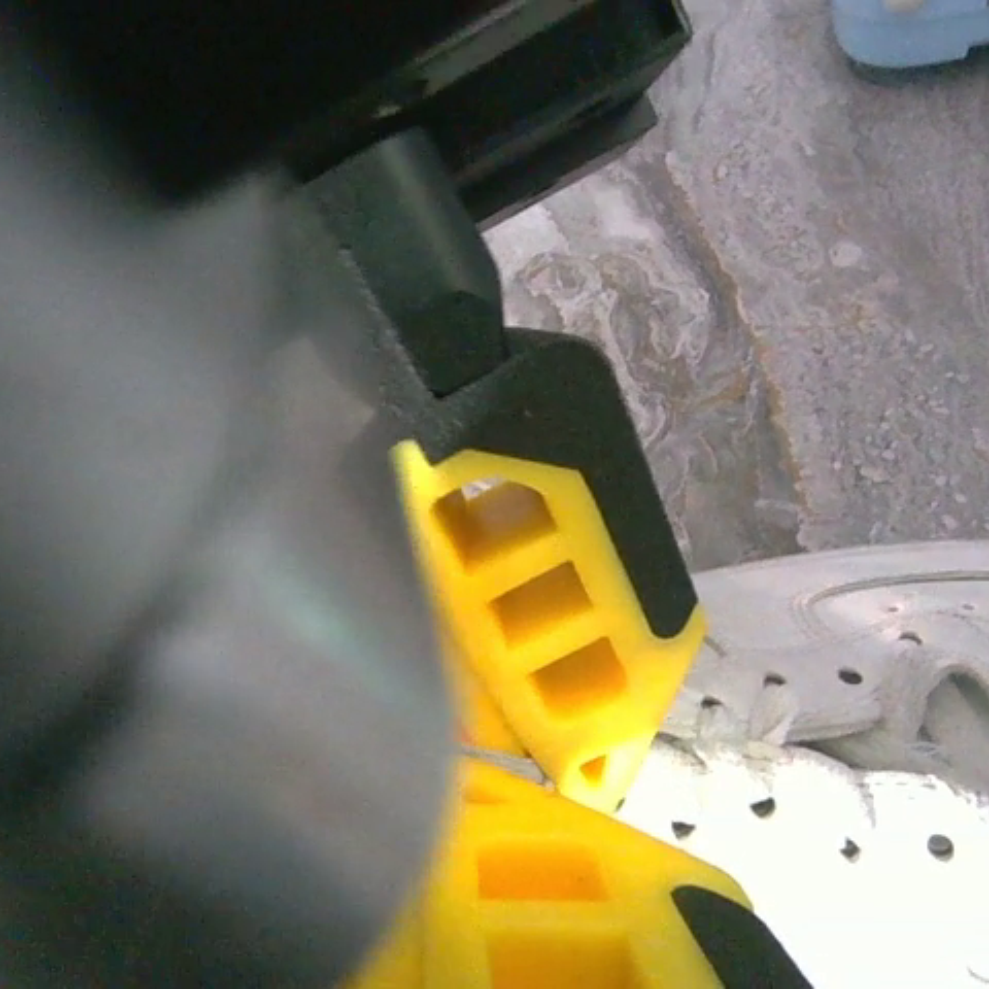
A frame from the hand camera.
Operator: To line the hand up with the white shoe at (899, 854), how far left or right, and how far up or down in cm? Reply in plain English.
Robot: Approximately 7 centimetres right and 3 centimetres down.
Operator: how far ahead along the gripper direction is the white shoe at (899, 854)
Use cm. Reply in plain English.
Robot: Looks like 2 centimetres.
